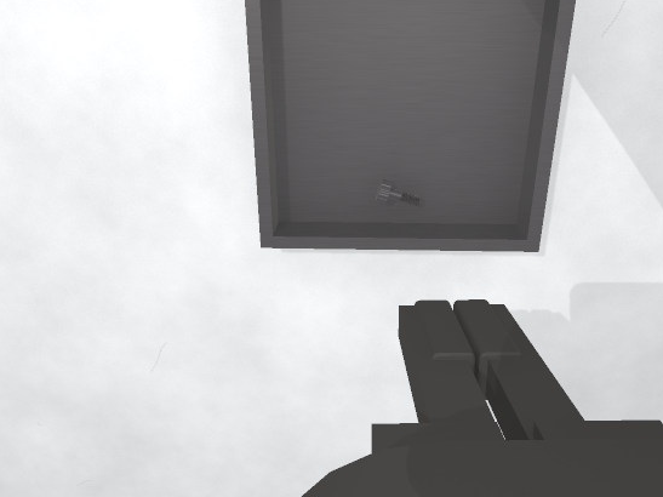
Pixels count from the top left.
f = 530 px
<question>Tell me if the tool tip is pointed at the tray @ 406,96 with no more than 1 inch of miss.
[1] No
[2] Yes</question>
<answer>1</answer>
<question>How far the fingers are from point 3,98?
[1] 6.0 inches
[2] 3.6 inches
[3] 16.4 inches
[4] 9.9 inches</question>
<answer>4</answer>
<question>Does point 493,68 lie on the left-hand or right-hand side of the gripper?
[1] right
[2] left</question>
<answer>1</answer>
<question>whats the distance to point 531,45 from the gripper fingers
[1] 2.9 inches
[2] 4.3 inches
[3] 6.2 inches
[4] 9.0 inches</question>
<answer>3</answer>
